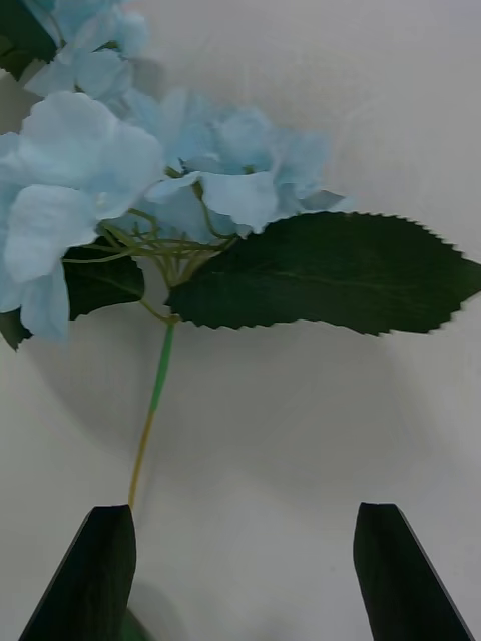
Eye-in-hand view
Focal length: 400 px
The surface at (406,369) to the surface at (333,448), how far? About 5.3 cm.
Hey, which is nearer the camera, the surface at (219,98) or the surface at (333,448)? The surface at (333,448).
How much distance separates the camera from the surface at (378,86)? About 22.1 cm.
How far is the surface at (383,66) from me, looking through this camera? About 22.3 cm.
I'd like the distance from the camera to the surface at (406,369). About 19.1 cm.
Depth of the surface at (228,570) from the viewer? About 19.7 cm.
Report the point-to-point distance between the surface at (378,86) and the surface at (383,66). About 1.3 cm.
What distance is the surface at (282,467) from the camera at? About 19.9 cm.
